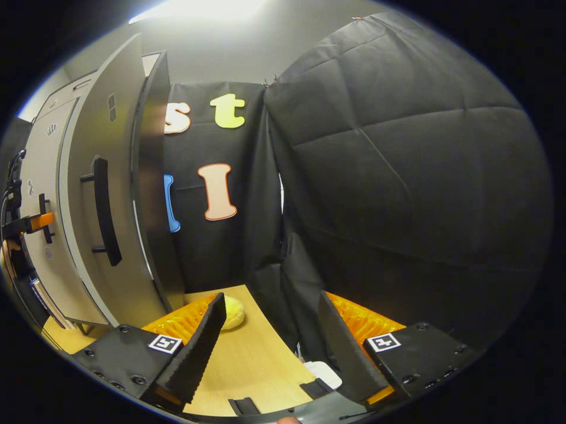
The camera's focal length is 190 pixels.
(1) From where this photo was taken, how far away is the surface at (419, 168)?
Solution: 34.6 cm or so.
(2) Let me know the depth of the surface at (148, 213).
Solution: Estimated at 37.0 cm.
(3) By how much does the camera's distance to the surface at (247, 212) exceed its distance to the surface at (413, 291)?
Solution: About 63.1 cm.
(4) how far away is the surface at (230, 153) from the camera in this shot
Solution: The camera is 93.7 cm from the surface at (230, 153).
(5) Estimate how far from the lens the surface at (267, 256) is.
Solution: Roughly 103.9 cm.
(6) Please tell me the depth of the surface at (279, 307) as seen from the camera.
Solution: Approximately 103.0 cm.
